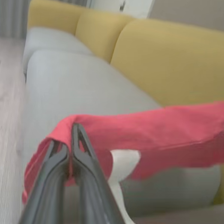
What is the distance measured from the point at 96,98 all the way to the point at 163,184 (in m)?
0.36

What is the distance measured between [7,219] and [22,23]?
323.8 cm

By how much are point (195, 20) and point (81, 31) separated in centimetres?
134.1

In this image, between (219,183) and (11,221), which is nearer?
(11,221)

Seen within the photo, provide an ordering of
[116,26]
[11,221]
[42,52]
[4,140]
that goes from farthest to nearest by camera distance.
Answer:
[116,26]
[42,52]
[4,140]
[11,221]

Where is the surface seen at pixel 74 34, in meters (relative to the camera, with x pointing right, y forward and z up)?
(-0.491, 2.422, 1.040)

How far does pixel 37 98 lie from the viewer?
65.1 cm

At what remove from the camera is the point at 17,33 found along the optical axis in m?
2.94

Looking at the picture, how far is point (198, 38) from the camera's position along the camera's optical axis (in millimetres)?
853

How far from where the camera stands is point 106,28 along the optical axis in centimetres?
155.2

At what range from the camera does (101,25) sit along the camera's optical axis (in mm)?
1679

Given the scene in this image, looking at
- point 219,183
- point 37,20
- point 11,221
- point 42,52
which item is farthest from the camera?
point 37,20

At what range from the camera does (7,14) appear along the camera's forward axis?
273.6 centimetres

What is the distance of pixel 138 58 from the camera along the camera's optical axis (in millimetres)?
1162

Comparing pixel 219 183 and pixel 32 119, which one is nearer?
pixel 32 119

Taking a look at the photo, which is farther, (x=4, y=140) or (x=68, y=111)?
(x=4, y=140)

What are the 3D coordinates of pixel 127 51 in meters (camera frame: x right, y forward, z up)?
(0.099, 1.267, 0.401)

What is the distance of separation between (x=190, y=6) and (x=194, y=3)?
2.6 centimetres

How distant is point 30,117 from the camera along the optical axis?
1.876 feet

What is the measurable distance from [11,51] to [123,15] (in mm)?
1529

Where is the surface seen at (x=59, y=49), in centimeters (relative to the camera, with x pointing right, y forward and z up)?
(-38.8, 133.3, 47.0)

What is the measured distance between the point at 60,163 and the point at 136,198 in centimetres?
43.3

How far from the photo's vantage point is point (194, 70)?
81.9cm
